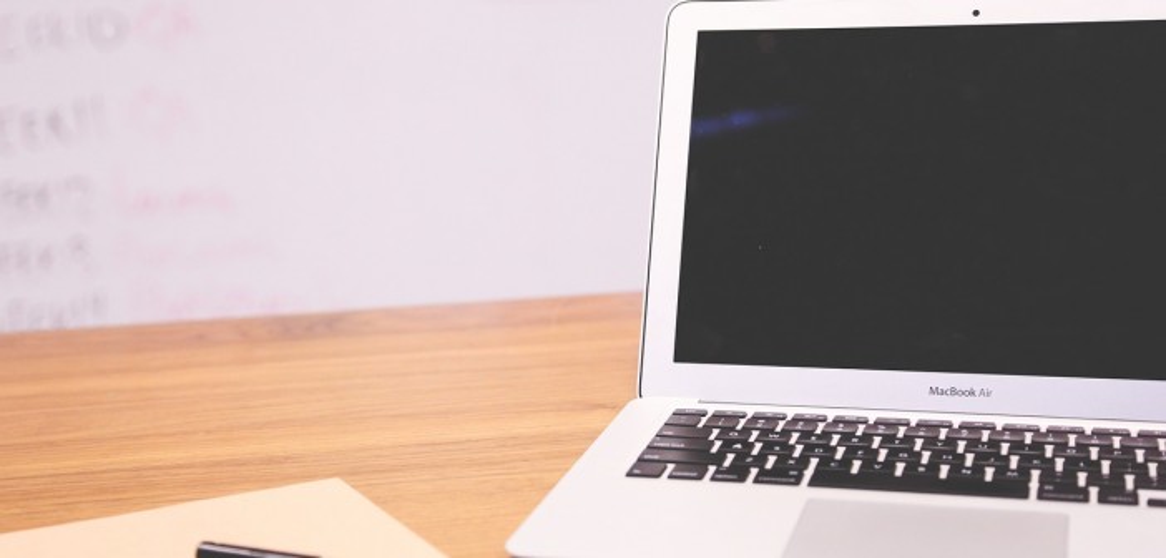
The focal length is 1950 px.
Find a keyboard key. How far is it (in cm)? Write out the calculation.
Position in the image: (921, 485)
Opposite edges: (811, 479), (1027, 490)
Size in pixels = √((1027 − 811)² + (490 − 479)²) = 216 px
Physical size ≈ 9.1 cm
Depth = focal length × physical size / size in pixels = 1950 × 9.1 / 216 = 82.2 cm
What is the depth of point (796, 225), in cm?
98.1
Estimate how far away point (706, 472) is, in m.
0.851
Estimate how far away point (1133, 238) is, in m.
0.933
